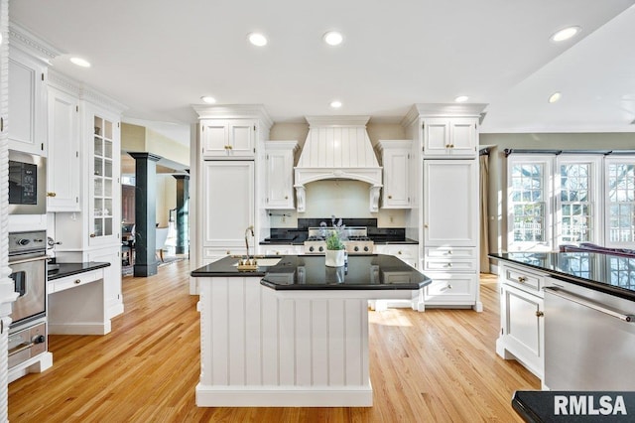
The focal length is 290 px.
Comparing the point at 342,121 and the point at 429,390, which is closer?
the point at 429,390

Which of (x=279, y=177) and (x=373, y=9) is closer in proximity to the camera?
(x=373, y=9)

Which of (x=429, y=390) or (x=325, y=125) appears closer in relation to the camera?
(x=429, y=390)

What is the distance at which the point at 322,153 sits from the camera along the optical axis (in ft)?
14.0

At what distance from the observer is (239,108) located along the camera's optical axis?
3.90 metres

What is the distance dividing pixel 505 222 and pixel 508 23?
14.8ft

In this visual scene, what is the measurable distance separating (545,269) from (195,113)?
14.6 ft

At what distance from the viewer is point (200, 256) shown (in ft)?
13.1

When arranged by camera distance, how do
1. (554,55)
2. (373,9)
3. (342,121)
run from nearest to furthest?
(373,9)
(554,55)
(342,121)

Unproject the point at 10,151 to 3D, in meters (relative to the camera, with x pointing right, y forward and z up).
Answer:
(-2.34, 2.19, 0.46)

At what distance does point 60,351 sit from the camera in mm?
2811

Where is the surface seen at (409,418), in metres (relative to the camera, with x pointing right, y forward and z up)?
(0.59, 1.85, -1.34)

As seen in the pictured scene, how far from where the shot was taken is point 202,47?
253 cm

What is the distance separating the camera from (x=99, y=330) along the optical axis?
3.18 meters

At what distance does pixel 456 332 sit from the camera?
10.5 feet

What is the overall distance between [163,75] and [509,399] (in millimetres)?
4247

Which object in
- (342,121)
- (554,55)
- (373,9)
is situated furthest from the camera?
(342,121)

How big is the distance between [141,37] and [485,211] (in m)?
6.27

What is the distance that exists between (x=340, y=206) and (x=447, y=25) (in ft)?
9.46

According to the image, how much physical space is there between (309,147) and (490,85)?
7.86 ft

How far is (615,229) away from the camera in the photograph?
568cm

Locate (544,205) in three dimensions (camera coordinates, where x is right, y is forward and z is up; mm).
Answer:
(4509, 5695, 128)

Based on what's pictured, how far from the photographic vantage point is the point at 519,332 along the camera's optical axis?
2354mm
